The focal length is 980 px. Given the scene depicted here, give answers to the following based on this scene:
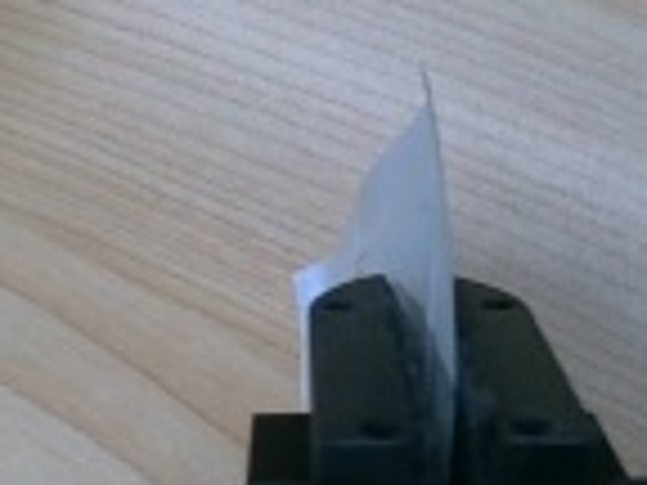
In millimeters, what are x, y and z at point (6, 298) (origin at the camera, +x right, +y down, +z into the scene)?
(-53, 10, 164)

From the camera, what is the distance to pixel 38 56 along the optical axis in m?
0.181

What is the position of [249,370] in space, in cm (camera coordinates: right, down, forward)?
(-1.1, 2.0, 15.0)

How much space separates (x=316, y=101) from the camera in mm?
165

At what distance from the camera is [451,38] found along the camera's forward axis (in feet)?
0.535

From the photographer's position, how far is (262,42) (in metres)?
0.171

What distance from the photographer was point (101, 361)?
15.6 centimetres

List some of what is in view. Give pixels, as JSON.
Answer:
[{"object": "packet", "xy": [411, 231]}]

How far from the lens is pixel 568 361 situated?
0.460 feet

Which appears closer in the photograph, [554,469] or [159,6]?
[554,469]

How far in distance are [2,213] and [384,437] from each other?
112mm

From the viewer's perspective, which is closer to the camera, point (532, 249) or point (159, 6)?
point (532, 249)

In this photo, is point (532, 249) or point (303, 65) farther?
point (303, 65)

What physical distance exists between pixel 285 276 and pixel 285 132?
0.025 meters

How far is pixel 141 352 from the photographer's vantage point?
15.5cm

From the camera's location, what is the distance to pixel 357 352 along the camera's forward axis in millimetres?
91

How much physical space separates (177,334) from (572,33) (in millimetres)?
80

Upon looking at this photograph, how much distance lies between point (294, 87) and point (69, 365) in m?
0.059
